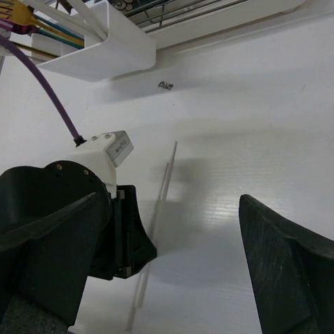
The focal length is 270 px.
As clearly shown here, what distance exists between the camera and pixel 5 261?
70 millimetres

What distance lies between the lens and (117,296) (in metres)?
0.39

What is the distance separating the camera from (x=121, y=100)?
1.569 ft

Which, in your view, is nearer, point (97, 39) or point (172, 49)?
point (97, 39)

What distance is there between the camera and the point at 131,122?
454 millimetres

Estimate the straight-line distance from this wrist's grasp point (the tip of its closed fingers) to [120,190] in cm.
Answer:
15.0

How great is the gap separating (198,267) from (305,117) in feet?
0.73

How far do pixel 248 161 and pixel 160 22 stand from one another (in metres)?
0.24

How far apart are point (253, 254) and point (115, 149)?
20.3cm

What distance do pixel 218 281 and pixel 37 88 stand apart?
571mm

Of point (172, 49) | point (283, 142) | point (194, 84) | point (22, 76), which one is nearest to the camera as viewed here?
point (283, 142)

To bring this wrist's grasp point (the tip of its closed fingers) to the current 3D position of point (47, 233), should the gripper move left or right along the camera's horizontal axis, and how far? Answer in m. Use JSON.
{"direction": "left", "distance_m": 0.041}

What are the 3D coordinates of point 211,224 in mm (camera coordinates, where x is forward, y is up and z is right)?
(341, -72, 56)

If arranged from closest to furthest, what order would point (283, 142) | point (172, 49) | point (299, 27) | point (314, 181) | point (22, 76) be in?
point (314, 181), point (283, 142), point (299, 27), point (172, 49), point (22, 76)

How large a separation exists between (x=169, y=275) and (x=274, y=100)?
261 millimetres

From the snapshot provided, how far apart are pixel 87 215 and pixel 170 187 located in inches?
10.24

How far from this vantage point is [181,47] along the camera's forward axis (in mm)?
434

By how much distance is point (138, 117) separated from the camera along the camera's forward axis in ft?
1.47

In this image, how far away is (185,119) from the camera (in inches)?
15.66

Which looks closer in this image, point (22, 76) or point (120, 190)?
point (120, 190)

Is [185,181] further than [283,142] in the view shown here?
Yes

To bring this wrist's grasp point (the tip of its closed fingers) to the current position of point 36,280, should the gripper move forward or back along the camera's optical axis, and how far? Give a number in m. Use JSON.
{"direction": "back", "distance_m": 0.064}

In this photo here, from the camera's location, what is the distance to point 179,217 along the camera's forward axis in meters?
0.37

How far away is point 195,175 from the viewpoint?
368mm

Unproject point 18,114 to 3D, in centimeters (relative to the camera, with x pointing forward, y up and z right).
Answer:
(64.7, 12.2, -34.4)

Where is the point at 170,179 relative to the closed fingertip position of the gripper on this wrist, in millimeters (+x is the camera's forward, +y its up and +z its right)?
(239, 0, 3)

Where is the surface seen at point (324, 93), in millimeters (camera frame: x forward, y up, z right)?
(305, 86, 182)
